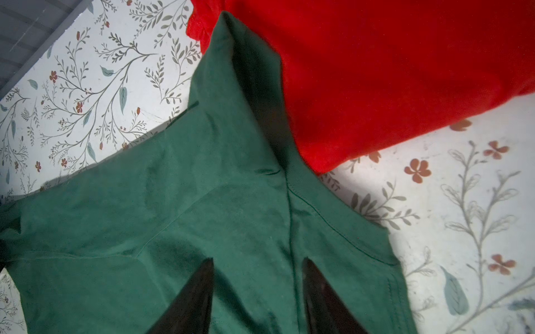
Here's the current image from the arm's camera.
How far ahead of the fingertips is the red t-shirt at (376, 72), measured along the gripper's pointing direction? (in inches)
2.6 inches.
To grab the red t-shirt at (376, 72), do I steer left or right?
Right.
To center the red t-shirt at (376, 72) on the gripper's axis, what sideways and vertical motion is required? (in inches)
3.0 inches to the right / 3.2 inches up.
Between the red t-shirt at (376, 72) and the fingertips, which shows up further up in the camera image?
The red t-shirt at (376, 72).
